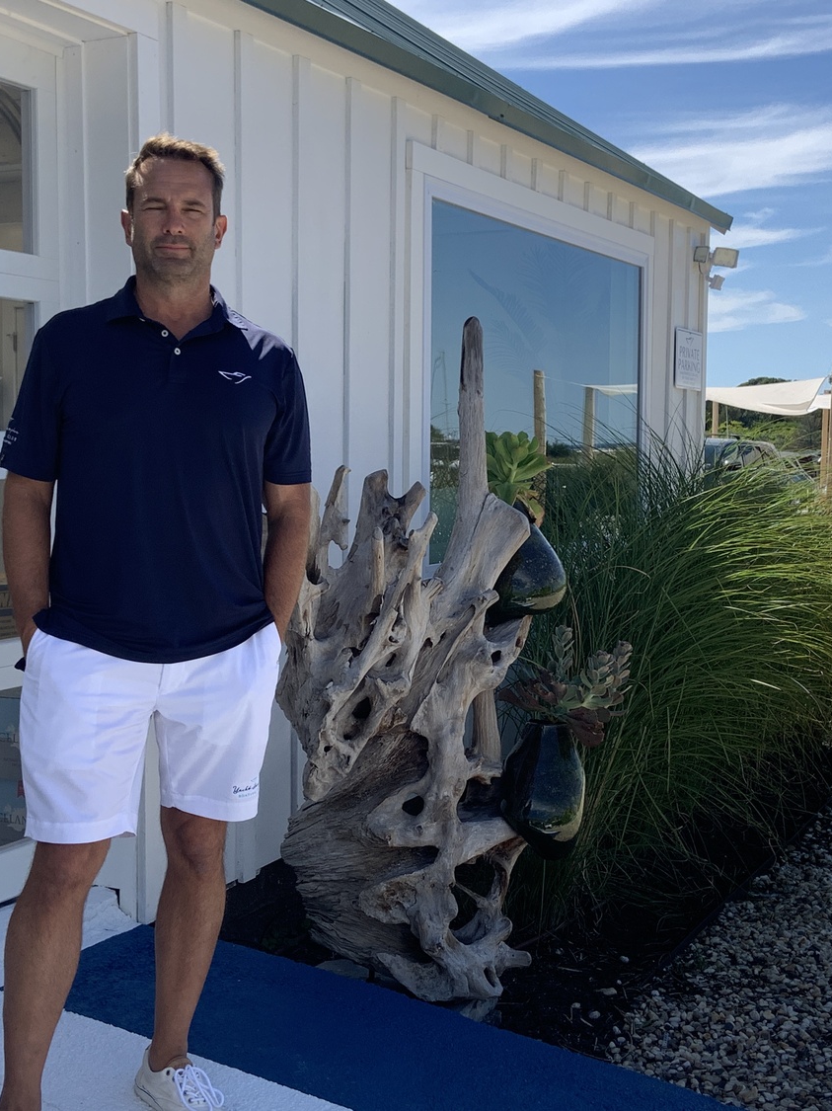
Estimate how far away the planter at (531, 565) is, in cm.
328.7
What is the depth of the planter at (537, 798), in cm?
316.4
